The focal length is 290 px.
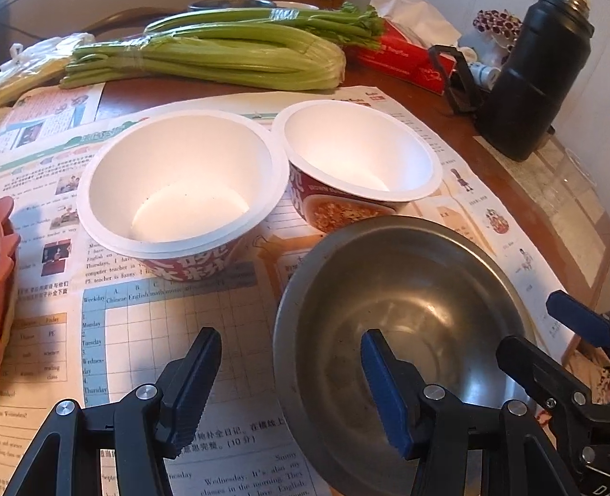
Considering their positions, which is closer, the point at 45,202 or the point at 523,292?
the point at 45,202

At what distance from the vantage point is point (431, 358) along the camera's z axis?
150 millimetres

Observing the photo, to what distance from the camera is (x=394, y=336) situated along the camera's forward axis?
155 millimetres

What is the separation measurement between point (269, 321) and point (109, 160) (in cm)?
12.6

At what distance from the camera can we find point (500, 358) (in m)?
0.110

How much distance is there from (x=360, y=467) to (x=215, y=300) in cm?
10.9

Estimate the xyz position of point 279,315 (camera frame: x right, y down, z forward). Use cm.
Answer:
(-1.0, 2.6, 11.2)

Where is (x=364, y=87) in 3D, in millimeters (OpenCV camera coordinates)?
(81, -215, 349)

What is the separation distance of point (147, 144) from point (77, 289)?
0.097 m

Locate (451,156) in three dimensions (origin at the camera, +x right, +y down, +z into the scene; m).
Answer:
(0.162, -0.102, 0.288)

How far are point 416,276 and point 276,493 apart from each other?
0.133 metres

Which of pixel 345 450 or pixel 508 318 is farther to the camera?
pixel 508 318

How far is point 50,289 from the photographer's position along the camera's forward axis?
13.2 cm

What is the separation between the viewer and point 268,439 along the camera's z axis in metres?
0.116

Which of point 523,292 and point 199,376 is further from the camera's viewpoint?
point 523,292

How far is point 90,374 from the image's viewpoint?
11.2cm

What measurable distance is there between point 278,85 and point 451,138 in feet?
0.705

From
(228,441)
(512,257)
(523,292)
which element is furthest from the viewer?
(512,257)

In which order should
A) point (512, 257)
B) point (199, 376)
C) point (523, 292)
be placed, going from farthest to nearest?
1. point (512, 257)
2. point (523, 292)
3. point (199, 376)

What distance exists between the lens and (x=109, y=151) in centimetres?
13.1

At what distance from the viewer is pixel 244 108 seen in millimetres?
267

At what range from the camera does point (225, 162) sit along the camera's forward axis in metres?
0.172

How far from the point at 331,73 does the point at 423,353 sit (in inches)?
11.32
